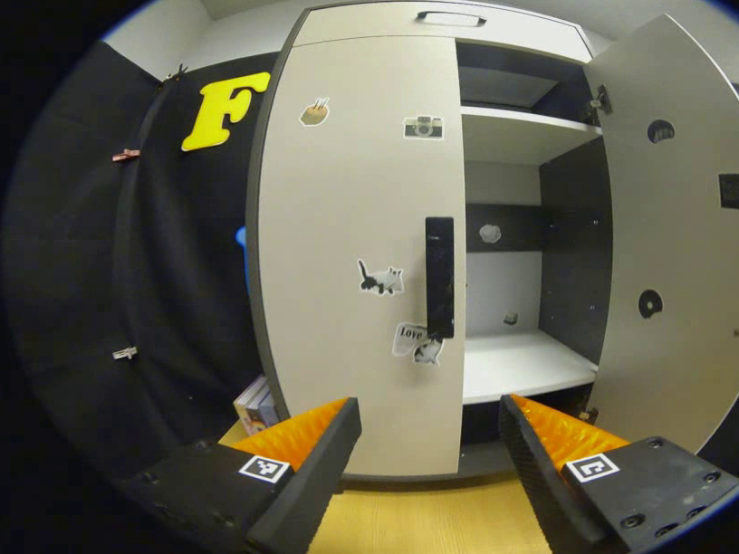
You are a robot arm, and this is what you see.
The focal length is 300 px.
(1) Camera-to-point at x=441, y=425 range?
[A] 35.8 centimeters
[B] 63.3 centimeters
[C] 20.2 centimeters
Solution: A
(2) Please report the distance between the lens and the point at x=523, y=246.
[A] 32.8 centimeters
[B] 57.4 centimeters
Solution: B
(3) What's the distance to the point at x=406, y=142 from the camera position?
[A] 31.0 centimeters
[B] 50.7 centimeters
Solution: A
(4) Estimate the distance that separates the point at x=659, y=344 and the point at x=236, y=273.
[A] 93.2 centimeters
[B] 152.2 centimeters
Solution: A
